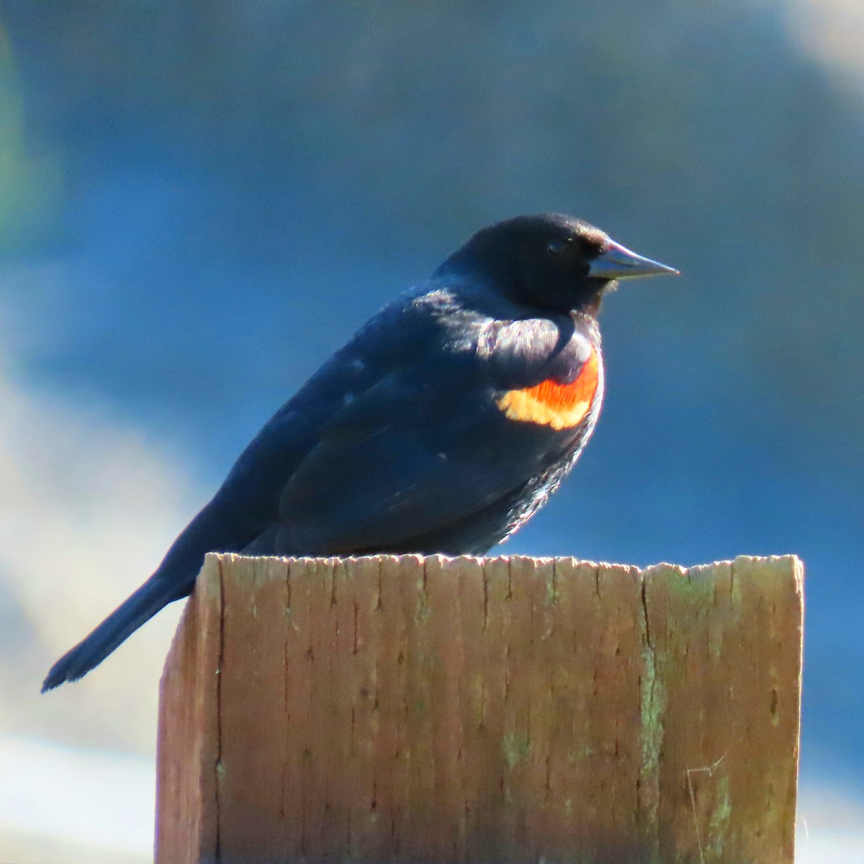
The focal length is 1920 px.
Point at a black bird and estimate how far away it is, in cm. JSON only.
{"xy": [418, 422], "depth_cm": 50.1}
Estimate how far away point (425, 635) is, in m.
0.355
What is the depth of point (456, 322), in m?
0.522
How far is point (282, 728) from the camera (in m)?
0.354
